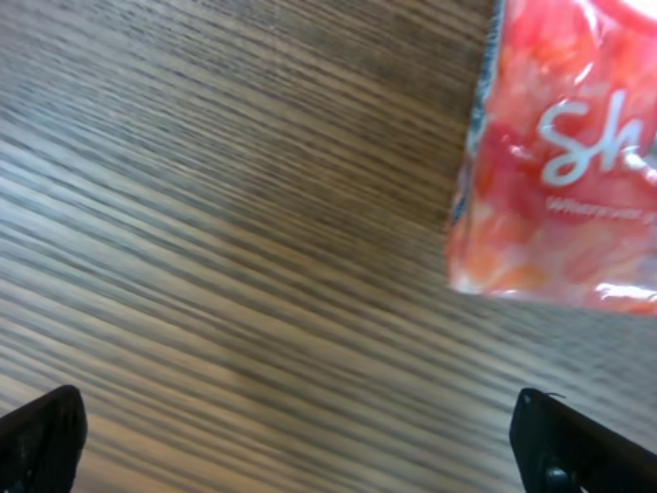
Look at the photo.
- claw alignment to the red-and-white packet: 50mm to the right, 45mm up
